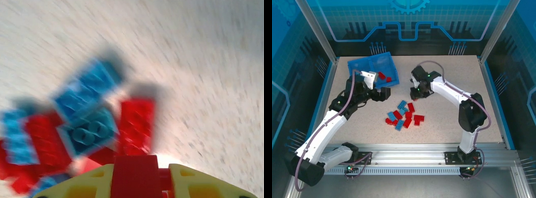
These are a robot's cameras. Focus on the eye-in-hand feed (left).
Please estimate how far the red lego at (135, 185) lies from pixel (80, 194). Use centimeters. Tell me briefly. I'd say 2.1 cm.
Estimate the distance between the camera and the red lego at (135, 185). Use centimeters. Tell me briefly. Depth: 7.6 cm.
Determine whether pixel (40, 157) or pixel (149, 166) is closer to the camera. Tell me briefly. Pixel (149, 166) sits closer.
If I'm looking through this camera, how far away is pixel (93, 104) in centimeters? Tell me briefly. About 18.9 cm from the camera.
